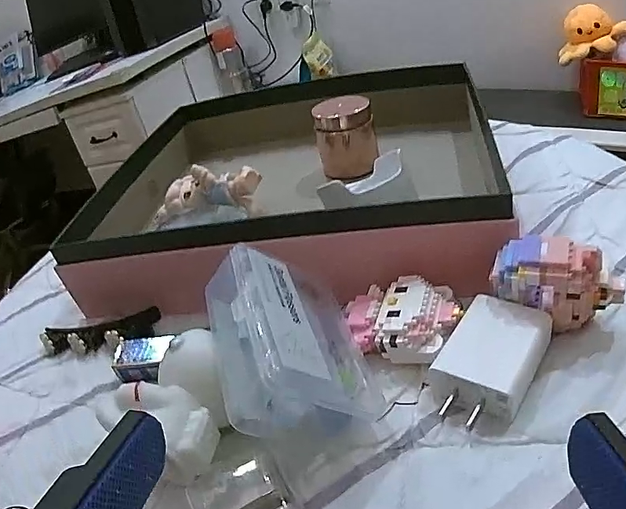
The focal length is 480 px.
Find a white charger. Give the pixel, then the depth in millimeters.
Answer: (491, 359), 186 millimetres
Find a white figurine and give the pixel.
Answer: (180, 399)
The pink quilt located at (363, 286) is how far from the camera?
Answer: not visible
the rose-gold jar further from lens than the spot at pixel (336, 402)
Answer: yes
